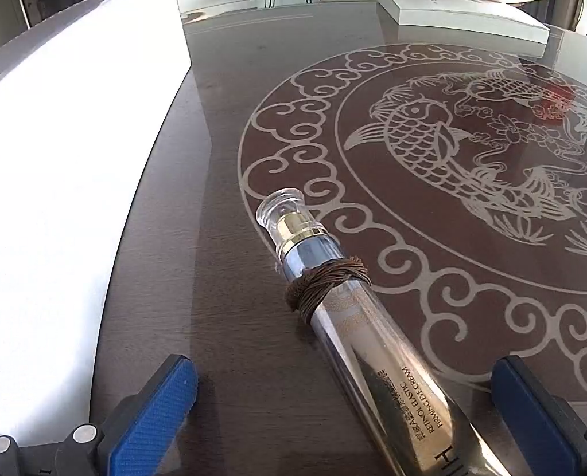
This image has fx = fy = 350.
camera distance: the spot at pixel (533, 326) less than the table at (247, 102)? Return a boolean.
=> true
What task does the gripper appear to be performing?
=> Reaching to grasp a tube
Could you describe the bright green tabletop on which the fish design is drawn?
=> The tabletop is not bright green; it is dark brown.
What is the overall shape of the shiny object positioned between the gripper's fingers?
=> It is long, slender and cylindrical.
How much farther into the scene does the spot at pixel (99, 302) lie than the spot at (384, 366) in m?
=> 0.04 m
